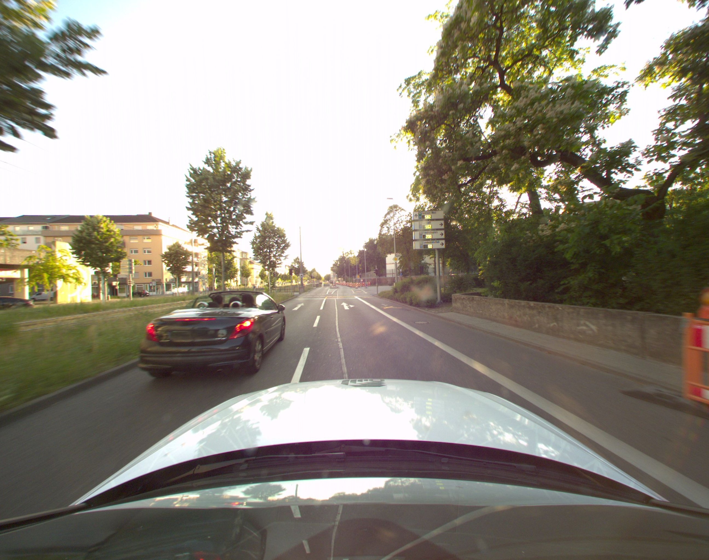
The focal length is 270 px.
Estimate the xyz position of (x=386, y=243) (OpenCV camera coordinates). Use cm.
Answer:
(266, -331, 2563)

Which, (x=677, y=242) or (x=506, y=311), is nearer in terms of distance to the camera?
(x=677, y=242)

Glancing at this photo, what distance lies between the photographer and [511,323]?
7.96 meters

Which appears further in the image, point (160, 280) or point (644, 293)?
point (160, 280)

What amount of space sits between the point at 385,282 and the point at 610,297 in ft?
198

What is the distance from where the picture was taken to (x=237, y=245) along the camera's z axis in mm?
12996

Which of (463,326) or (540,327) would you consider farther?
(463,326)

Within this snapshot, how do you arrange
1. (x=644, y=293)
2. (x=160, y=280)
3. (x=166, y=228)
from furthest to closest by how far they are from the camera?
(x=166, y=228), (x=160, y=280), (x=644, y=293)

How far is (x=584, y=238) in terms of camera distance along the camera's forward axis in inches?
308

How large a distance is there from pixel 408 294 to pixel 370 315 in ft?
18.5

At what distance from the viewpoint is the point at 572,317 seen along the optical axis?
19.4 feet

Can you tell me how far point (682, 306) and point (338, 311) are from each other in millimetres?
11707

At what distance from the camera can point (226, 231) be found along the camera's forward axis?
12433 mm

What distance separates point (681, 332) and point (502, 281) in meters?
6.75

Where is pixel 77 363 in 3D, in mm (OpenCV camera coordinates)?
(-4464, 1328, 4195)

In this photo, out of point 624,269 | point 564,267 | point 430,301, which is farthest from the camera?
point 430,301

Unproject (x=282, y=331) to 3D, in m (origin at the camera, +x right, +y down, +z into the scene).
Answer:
(-2.07, 1.41, 7.13)

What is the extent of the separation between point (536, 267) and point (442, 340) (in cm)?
493

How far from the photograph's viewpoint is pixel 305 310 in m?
14.3

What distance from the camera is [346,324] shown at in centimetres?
953

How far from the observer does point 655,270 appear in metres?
5.67

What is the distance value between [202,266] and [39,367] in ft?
285

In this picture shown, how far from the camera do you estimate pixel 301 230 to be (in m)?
40.1
